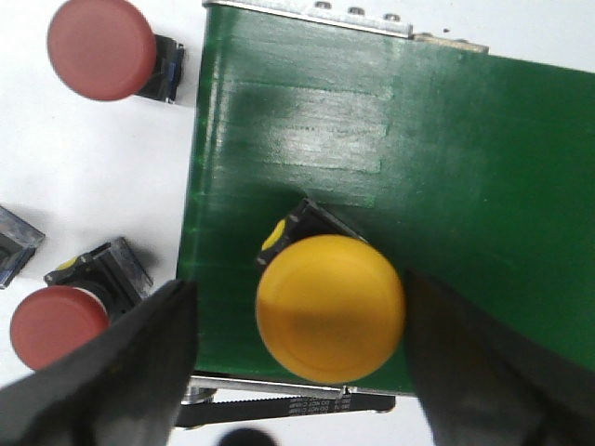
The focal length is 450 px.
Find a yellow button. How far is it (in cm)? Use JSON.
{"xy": [331, 301], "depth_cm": 12.1}
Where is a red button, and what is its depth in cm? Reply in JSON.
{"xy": [102, 50], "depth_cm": 16.6}
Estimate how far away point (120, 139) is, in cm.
24.5
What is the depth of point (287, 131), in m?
0.183
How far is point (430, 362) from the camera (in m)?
0.110
